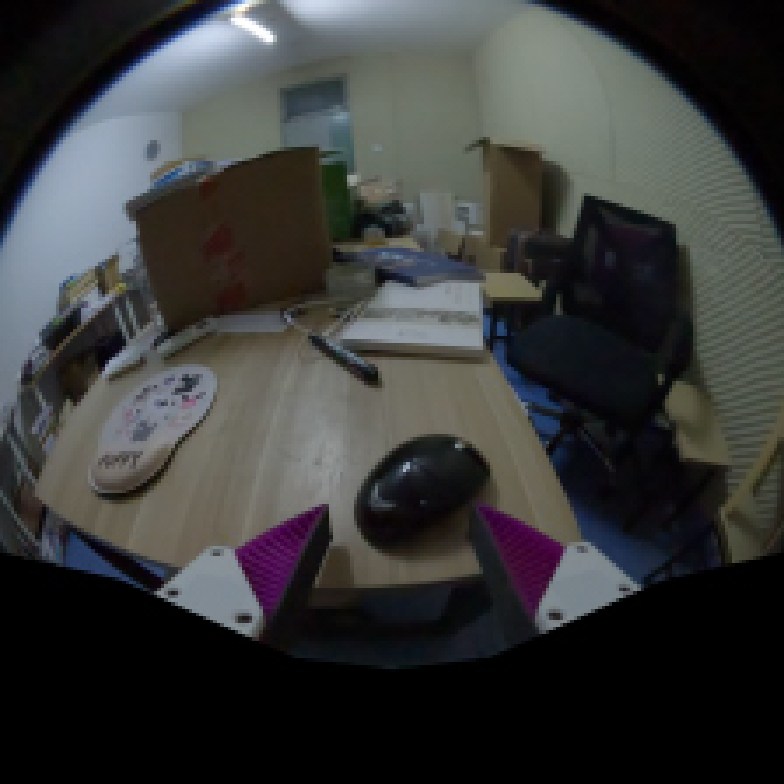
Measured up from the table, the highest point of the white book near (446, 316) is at 2.0 cm.
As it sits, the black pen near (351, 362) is 1.6 cm tall.
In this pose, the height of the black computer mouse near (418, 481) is 3.9 cm.
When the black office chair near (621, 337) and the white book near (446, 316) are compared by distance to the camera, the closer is the white book.
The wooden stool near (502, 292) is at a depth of 130.4 cm.
